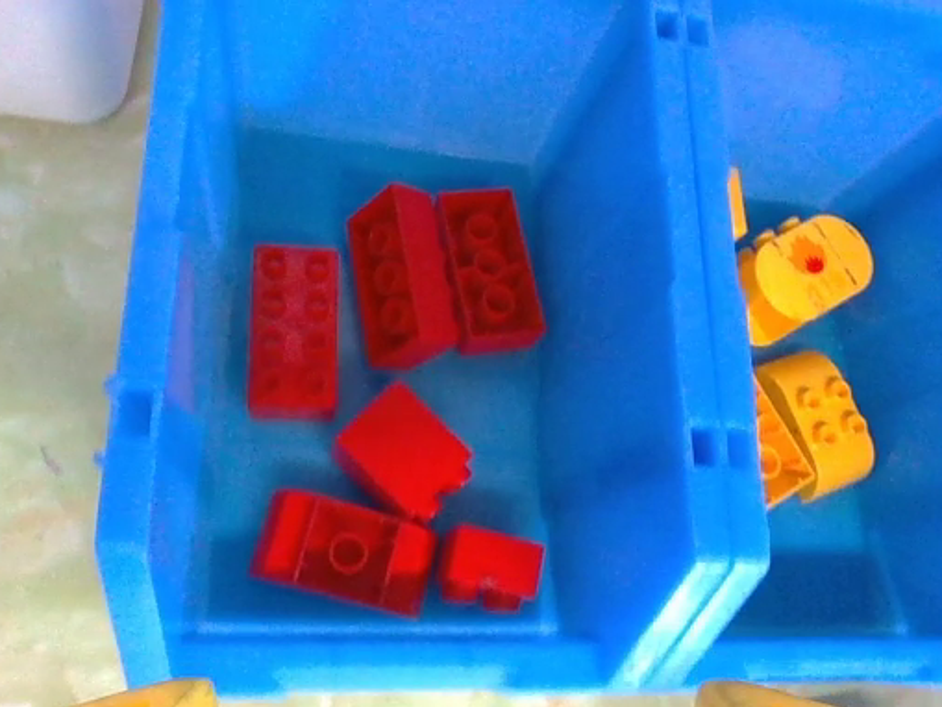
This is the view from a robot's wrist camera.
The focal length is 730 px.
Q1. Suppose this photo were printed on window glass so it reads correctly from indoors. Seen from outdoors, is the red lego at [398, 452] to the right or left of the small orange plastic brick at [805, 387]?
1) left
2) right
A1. 2

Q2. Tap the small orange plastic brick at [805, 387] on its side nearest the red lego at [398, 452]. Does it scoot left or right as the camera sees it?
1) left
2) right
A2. 2

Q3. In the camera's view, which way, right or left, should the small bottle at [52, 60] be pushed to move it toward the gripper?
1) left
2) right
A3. 2

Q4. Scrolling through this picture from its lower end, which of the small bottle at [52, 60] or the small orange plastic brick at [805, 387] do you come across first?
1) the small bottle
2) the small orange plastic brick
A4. 2

